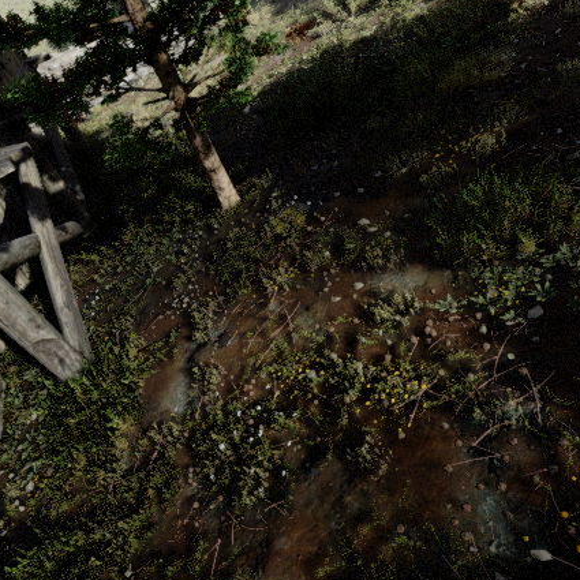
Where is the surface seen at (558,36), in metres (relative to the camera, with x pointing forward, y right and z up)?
(7.00, 3.76, 3.59)

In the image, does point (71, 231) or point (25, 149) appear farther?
point (71, 231)

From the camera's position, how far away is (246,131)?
9840 mm

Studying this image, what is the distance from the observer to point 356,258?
18.5 feet

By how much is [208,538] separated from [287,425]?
1.34 metres

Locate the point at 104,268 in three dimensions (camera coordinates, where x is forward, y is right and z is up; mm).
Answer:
(8679, -3857, 449)

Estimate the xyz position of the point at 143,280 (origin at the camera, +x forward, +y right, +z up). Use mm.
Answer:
(7810, -2708, 170)

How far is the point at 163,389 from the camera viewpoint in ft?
18.1

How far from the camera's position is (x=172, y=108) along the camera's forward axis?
6.51 meters

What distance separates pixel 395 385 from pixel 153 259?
5.29 meters

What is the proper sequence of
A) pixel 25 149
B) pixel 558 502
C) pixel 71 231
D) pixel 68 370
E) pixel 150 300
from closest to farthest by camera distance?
pixel 558 502
pixel 68 370
pixel 25 149
pixel 150 300
pixel 71 231

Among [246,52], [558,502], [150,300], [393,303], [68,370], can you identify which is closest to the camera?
[558,502]

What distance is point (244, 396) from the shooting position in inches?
197

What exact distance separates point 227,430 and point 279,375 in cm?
85

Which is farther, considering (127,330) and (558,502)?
(127,330)

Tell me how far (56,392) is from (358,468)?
4253 millimetres

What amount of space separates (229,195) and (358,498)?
556 cm

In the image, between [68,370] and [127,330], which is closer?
[68,370]

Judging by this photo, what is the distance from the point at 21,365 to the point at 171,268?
3.65m

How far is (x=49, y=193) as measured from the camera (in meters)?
8.50

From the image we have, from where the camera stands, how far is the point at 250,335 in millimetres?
5474

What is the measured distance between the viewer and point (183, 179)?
941 cm

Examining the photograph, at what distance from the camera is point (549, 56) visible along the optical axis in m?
6.80
